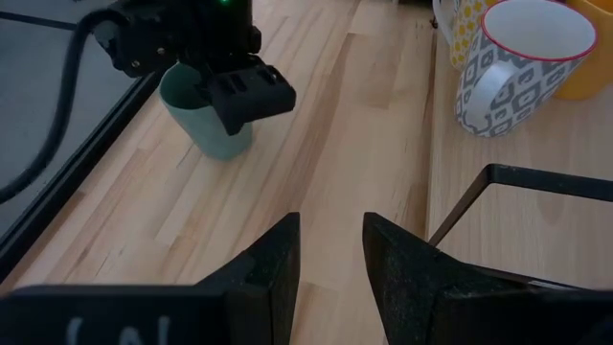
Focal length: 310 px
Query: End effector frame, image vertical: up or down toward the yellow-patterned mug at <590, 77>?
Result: Up.
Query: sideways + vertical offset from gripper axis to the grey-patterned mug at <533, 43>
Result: The move is 17.6 centimetres to the right and 7.1 centimetres up.
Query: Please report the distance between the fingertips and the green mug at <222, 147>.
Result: Around 27.5 centimetres to the green mug at <222, 147>.
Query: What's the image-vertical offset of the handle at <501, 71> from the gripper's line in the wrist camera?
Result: Roughly 5.0 centimetres up.
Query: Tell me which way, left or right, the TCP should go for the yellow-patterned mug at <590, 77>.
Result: The yellow-patterned mug at <590, 77>? right.
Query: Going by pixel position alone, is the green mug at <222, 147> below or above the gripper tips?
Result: In the image, the green mug at <222, 147> is above the gripper tips.
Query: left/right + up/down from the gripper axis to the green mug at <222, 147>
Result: The alignment correction needed for the green mug at <222, 147> in the end effector's frame is 11.0 centimetres to the left and 3.6 centimetres down.
